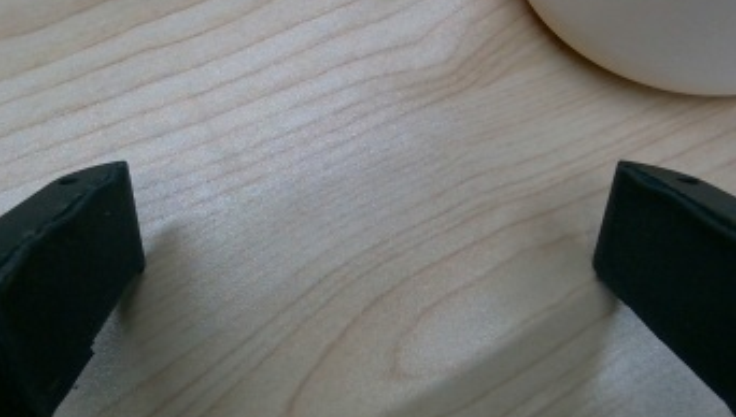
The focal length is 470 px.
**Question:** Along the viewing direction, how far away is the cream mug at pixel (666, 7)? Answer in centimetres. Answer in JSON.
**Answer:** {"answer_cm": 9.6}

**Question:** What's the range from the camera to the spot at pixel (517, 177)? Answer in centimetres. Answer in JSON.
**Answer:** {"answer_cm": 10.7}

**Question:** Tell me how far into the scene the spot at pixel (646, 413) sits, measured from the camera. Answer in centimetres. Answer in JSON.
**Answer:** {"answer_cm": 9.2}

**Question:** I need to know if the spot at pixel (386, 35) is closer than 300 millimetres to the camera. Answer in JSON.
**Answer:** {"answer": true}

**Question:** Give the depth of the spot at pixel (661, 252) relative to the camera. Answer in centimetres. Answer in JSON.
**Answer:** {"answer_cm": 7.5}

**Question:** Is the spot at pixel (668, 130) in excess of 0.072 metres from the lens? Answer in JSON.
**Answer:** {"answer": true}

